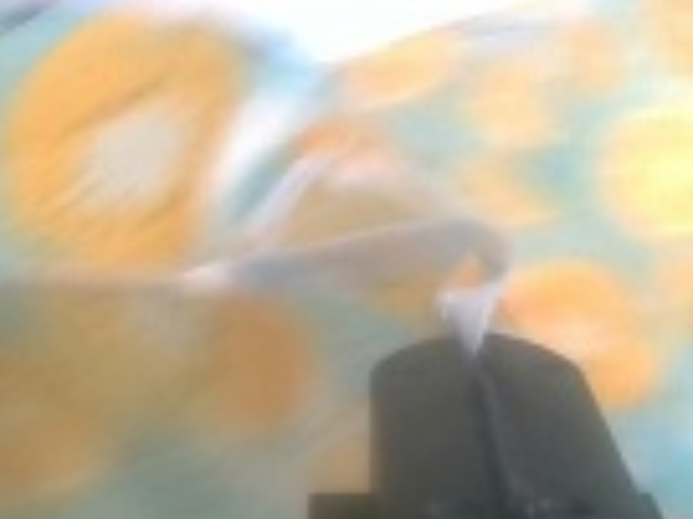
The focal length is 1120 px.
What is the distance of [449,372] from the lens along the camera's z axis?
0.386ft

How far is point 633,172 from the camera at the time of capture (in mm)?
308

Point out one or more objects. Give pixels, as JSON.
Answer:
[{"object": "cloth", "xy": [48, 346]}]

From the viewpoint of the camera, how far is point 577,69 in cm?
32.8

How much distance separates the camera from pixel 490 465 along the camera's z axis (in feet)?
0.294

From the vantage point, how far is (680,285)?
0.286m

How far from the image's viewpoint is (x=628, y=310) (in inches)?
11.06

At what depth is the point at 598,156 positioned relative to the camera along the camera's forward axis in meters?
0.312
